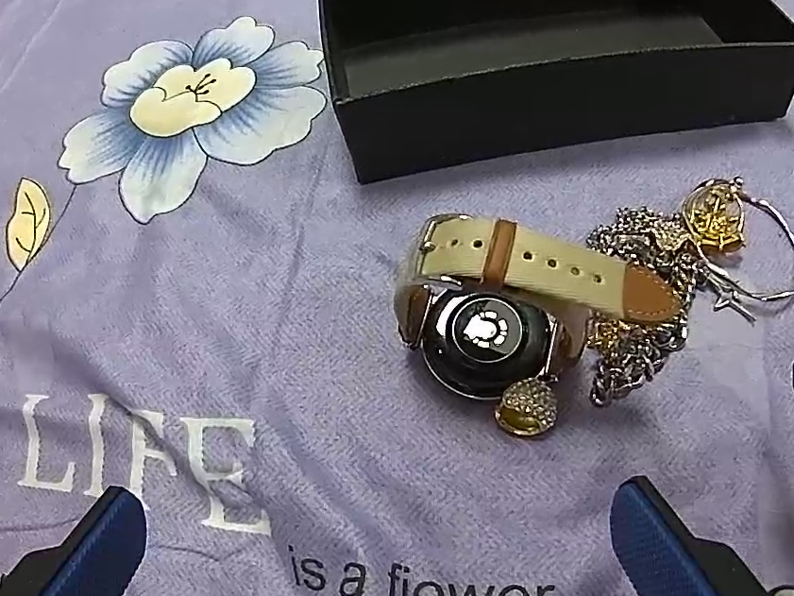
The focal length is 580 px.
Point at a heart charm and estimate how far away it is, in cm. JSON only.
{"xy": [525, 411], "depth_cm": 15.6}
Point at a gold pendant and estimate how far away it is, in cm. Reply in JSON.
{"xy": [719, 222], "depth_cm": 17.5}
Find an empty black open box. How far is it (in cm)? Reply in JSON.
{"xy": [568, 99], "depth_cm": 18.7}
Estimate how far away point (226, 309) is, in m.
0.193
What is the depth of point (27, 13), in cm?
33.3
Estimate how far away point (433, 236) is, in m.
0.137
